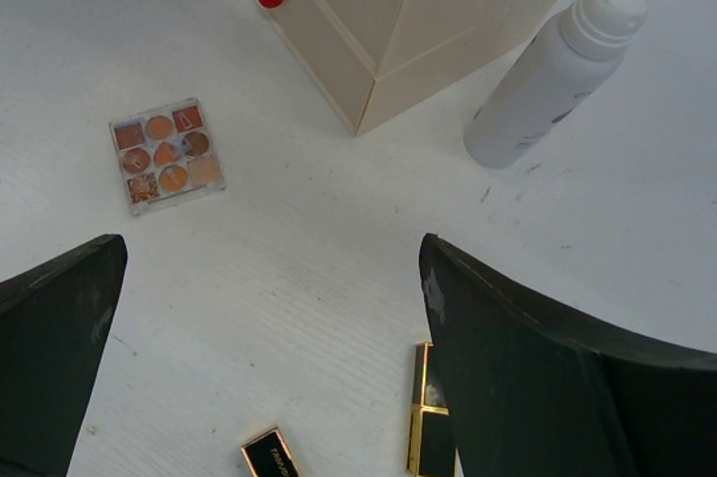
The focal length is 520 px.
(1) If the camera rolled a full turn around its lens axis, which side of the image would the white bottle at pixel <577, 51> be on, right or left?
Solution: Right
(2) To look directly at the white bottle at pixel <577, 51>, should a person sharing the camera's viewpoint turn left or right?
Solution: Right
